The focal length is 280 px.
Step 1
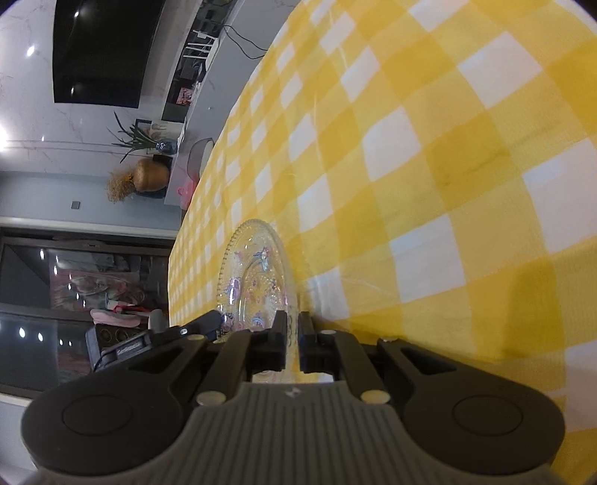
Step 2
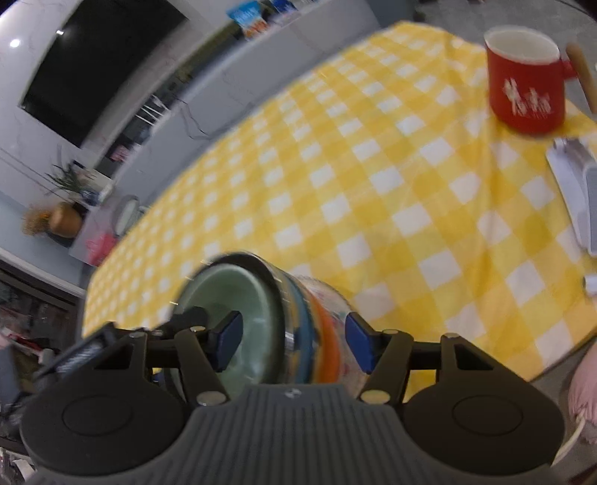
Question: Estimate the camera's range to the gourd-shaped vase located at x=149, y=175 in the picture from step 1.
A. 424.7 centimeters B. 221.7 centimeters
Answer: B

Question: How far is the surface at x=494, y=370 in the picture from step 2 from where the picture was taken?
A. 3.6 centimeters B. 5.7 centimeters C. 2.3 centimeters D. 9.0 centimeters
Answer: B

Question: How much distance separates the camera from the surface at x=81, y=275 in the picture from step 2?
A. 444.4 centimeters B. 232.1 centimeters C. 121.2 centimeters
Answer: B

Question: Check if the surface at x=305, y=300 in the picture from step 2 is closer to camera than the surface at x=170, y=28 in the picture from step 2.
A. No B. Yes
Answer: B

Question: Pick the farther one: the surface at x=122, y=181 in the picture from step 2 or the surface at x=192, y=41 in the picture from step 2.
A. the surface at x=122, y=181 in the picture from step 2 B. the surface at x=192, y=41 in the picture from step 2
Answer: A

